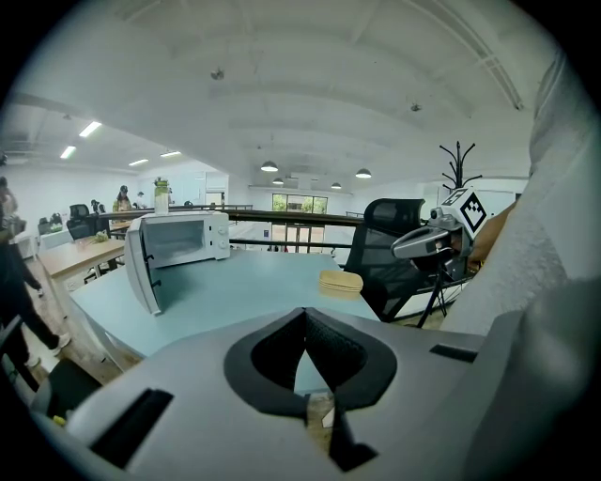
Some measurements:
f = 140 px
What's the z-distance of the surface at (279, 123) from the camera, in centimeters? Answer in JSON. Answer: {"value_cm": 341.2}
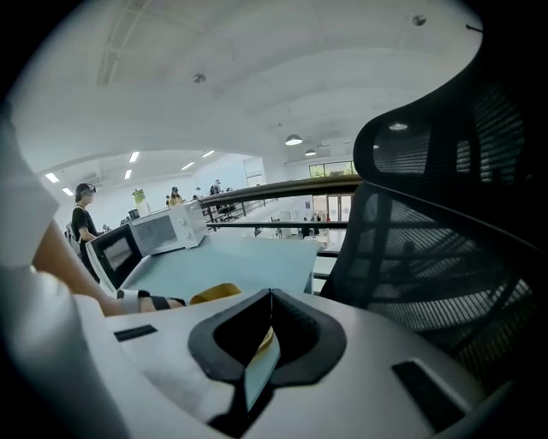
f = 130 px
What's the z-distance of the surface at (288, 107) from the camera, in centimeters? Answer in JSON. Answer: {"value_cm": 324.7}
